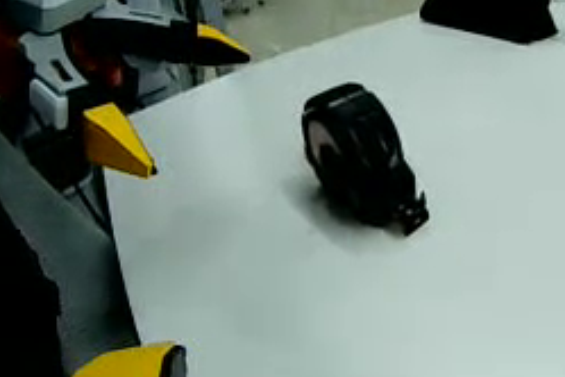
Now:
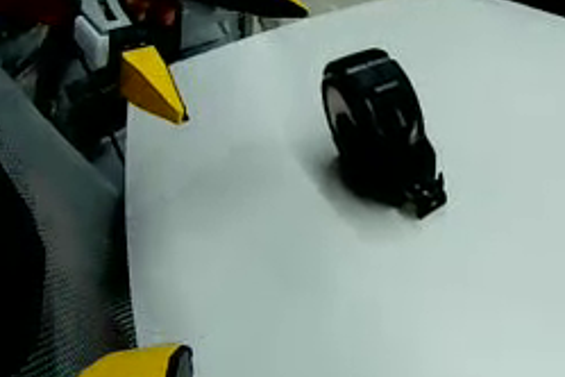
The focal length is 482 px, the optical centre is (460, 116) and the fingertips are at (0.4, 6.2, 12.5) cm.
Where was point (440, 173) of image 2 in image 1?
[421, 193]
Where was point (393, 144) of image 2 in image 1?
[376, 169]
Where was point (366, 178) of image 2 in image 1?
[352, 203]
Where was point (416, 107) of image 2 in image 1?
[394, 134]
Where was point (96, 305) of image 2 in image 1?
[100, 338]
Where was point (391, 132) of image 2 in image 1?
[374, 159]
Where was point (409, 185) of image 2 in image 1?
[394, 205]
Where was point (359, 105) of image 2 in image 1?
[343, 135]
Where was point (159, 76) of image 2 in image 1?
[124, 132]
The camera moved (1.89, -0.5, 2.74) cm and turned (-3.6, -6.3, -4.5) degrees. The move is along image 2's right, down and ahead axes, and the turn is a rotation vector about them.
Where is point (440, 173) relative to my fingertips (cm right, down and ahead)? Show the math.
Match in image 1: (421, 193)
Lens distortion: small
With the camera's turn undone = (421, 193) rotated by (3.6, 6.3, 4.5) degrees = (469, 161)
Parallax in x = 469 - 440 = 29 px
Pixels from centre = 469 - 460 = 9 px
Depth = (focal length × move right - pixels from centre × move ahead) / parallax = (482 × 1.89 - 9 × 2.74) / 29 = (910.98 - 24.66) / 29 = 886.32 / 29 = 30.6 cm
Right of the camera = (x - centre x) × depth / focal length = (440 - 460) × 30.6 / 482 = -1.3 cm
Down from the camera = (y - centre y) × depth / focal length = (173 - 116) × 30.6 / 482 = 3.6 cm
From the fingertips = (right, down, depth) - fingertips = (-1.3, 3.6, 30.6) - (0.4, 6.2, 12.5) = (-1.7, -2.6, 18.1) cm
Between the fingers? no
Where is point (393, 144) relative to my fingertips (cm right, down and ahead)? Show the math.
Match in image 1: (376, 169)
Lens distortion: small
With the camera's turn undone = (376, 169) rotated by (3.6, 6.3, 4.5) degrees = (427, 133)
Parallax in x = 427 - 393 = 34 px
Pixels from centre = 427 - 460 = -33 px
Depth = (focal length × move right - pixels from centre × move ahead) / parallax = (482 × 1.89 - (-33) × 2.74) / 34 = (910.98 - (-90.42)) / 34 = 1001.4 / 34 = 29.5 cm
Right of the camera = (x - centre x) × depth / focal length = (393 - 460) × 29.5 / 482 = -4.1 cm
Down from the camera = (y - centre y) × depth / focal length = (144 - 116) × 29.5 / 482 = 1.7 cm
From the fingertips = (right, down, depth) - fingertips = (-4.1, 1.7, 29.5) - (0.4, 6.2, 12.5) = (-4.5, -4.5, 17.0) cm
Between the fingers? no
